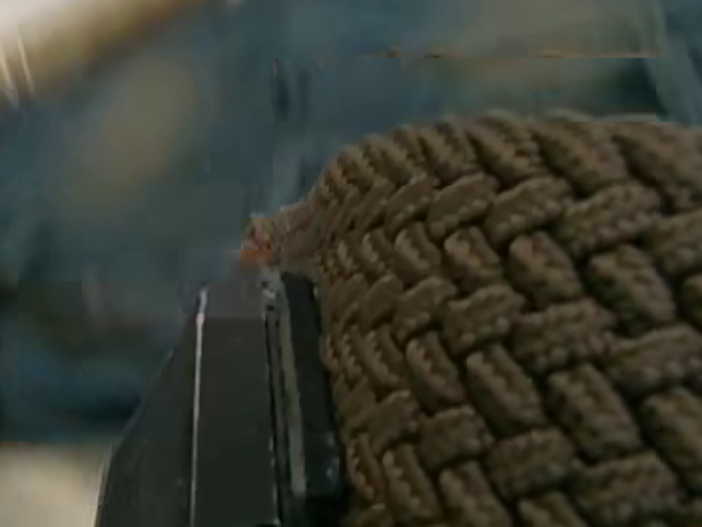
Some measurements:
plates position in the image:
plates not found
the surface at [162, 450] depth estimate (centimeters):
6.4
